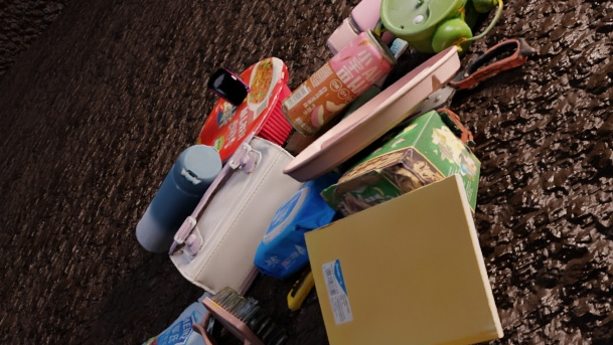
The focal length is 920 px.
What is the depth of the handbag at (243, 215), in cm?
117.6
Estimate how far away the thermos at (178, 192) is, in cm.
129.7
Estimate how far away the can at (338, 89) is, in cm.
113.5
